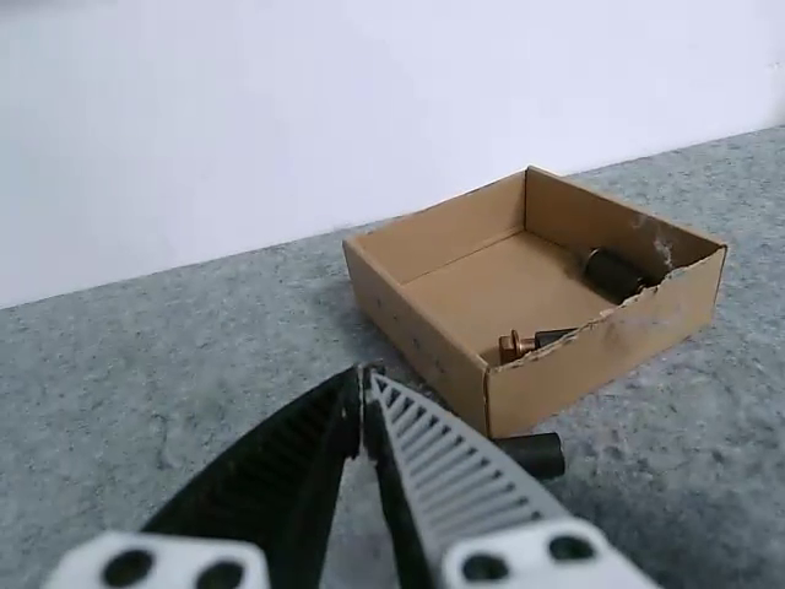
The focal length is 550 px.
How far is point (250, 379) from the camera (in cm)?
32.9
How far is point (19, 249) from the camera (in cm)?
43.2
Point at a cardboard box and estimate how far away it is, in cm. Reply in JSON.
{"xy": [478, 266], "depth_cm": 38.5}
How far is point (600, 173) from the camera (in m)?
0.48
